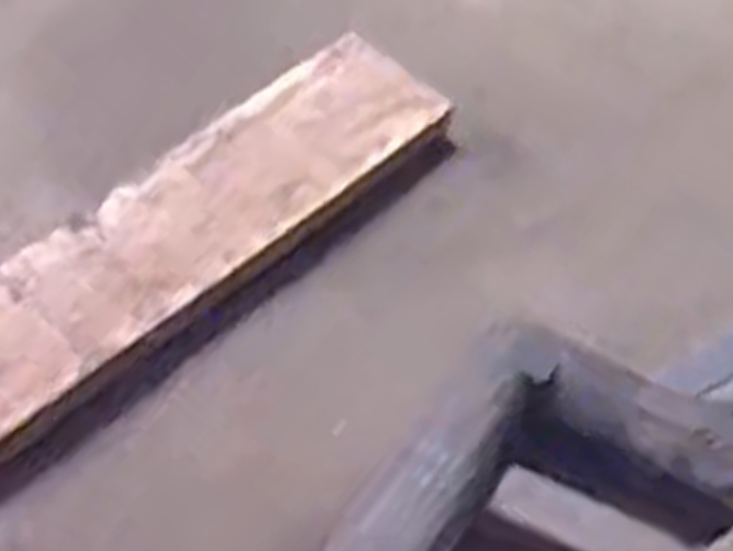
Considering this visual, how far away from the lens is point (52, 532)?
0.94 meters

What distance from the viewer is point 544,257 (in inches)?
45.01

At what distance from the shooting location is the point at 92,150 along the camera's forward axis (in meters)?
1.25

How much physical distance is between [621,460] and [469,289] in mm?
473

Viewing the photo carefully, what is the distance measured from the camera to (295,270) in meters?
1.09

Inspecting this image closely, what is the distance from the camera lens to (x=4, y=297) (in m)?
1.00

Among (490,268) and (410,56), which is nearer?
(490,268)

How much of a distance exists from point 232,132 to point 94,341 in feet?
0.79

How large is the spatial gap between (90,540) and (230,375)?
165 mm

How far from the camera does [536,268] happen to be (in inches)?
44.72

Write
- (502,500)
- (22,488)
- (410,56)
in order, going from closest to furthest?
1. (502,500)
2. (22,488)
3. (410,56)

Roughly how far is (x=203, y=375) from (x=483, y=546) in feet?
1.47

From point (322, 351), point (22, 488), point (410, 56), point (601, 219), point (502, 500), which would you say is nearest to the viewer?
point (502, 500)

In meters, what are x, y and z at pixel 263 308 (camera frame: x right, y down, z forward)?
(-0.078, 0.025, 1.070)

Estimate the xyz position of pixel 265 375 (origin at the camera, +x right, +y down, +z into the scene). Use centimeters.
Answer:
(-7.5, 7.4, 104.6)

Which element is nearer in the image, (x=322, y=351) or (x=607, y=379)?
(x=607, y=379)

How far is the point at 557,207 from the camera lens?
117.1 centimetres

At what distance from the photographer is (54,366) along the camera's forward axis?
0.97 metres

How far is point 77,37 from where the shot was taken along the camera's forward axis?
132.1 centimetres

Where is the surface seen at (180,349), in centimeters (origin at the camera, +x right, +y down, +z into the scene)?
(-13.5, 5.4, 103.1)

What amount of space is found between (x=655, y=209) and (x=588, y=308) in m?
0.12

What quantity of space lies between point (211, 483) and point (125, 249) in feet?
0.64

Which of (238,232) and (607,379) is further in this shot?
(238,232)
